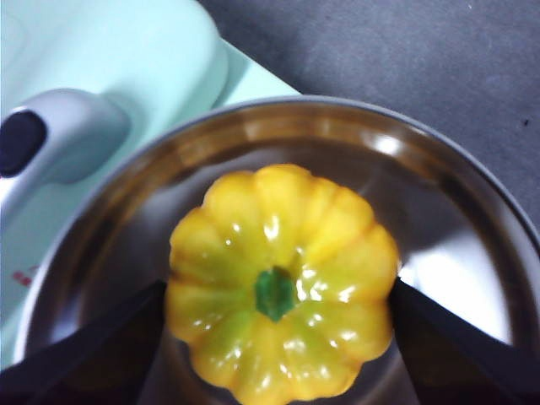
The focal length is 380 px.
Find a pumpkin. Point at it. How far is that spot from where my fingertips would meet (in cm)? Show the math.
Where the fingertips would meet: pixel (279, 292), depth ≈ 12.3 cm
Pumpkin: pixel (280, 283), depth ≈ 9.9 cm
Ahead = object depth - fingertip depth = 9.9 - 12.3 = -2.4 cm
Right of the fingertips ≈ 0.0 cm
Down from the fingertips ≈ -0.8 cm
Distance = √(ahead² + right² + down²) = √((-2.4)² + 0.0² + (-0.8)²) = 2.5 cm
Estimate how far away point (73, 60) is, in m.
0.166
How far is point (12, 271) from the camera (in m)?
0.157
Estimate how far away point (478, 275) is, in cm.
12.4
